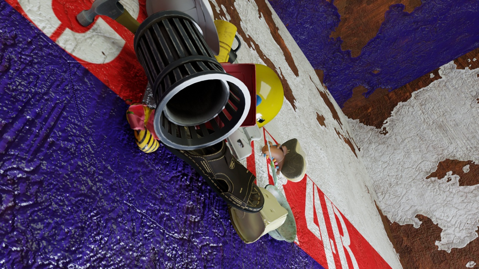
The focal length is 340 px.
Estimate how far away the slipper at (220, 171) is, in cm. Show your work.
Edge pixels: (165, 145), (261, 208)
True size across the view ≈ 22.7 cm
Size in pixels = √((261 - 165)² + (208 - 145)²) = 115 px
Depth = focal length × true size / size in pixels = 340 × 22.7 / 115 = 67.1 cm
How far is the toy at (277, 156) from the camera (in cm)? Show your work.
Edge pixels: (277, 143), (277, 174)
True size across the view ≈ 10.0 cm
Size in pixels = 174 - 143 = 31 px
Depth = focal length × true size / size in pixels = 340 × 10.0 / 31 = 109.7 cm
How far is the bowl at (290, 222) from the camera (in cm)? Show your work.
Edge pixels: (274, 185), (279, 240)
True size across the view ≈ 14.3 cm
Size in pixels = √((279 - 274)² + (240 - 185)²) = 55 px
Depth = focal length × true size / size in pixels = 340 × 14.3 / 55 = 88.4 cm
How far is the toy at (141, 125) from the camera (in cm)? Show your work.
Edge pixels: (138, 103), (146, 153)
True size across the view ≈ 8.8 cm
Size in pixels = √((146 - 138)² + (153 - 103)²) = 51 px
Depth = focal length × true size / size in pixels = 340 × 8.8 / 51 = 58.7 cm
